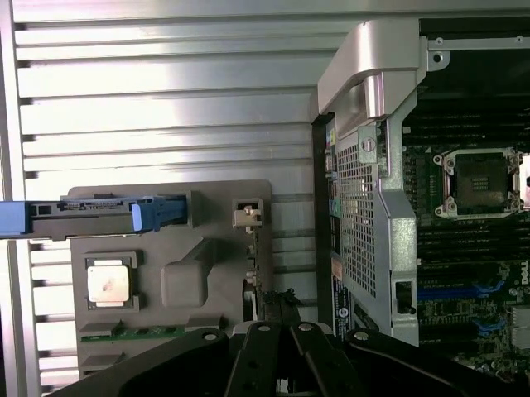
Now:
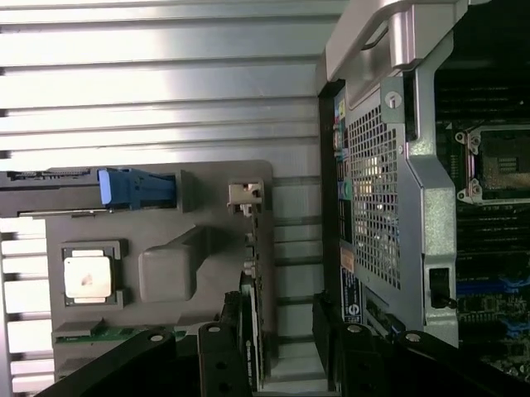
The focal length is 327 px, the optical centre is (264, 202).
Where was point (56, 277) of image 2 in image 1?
[80, 283]
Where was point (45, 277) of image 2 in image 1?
[70, 283]
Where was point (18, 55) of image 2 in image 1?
[46, 87]
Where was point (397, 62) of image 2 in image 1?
[370, 114]
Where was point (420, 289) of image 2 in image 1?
[388, 298]
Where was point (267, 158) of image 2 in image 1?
[266, 177]
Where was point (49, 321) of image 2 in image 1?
[73, 322]
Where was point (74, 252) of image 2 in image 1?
[96, 262]
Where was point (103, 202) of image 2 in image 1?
[135, 229]
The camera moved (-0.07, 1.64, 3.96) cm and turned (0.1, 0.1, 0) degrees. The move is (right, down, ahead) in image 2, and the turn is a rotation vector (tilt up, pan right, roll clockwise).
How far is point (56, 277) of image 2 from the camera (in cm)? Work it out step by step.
Same point in image 1: (80, 283)
Lens distortion: small
Corrected for the turn = (80, 283) rotated by (-0.1, -0.1, 0) degrees = (79, 284)
Disparity in x = 79 - 56 = 23 px
Pixels from centre = 79 - 264 = -185 px
Depth = (focal length * move right - pixels from centre * move ahead) / disparity = (327 * (-0.07) - (-185) * 3.96) / 23 = (-22.89 - (-732.6)) / 23 = 709.71 / 23 = 30.9 cm
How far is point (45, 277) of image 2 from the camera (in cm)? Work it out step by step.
Same point in image 1: (70, 283)
Lens distortion: small
Corrected for the turn = (70, 283) rotated by (-0.1, -0.1, 0) degrees = (69, 284)
Disparity in x = 69 - 45 = 24 px
Pixels from centre = 69 - 264 = -195 px
Depth = (focal length * move right - pixels from centre * move ahead) / disparity = (327 * (-0.07) - (-195) * 3.96) / 24 = (-22.89 - (-772.2)) / 24 = 749.31 / 24 = 31.2 cm
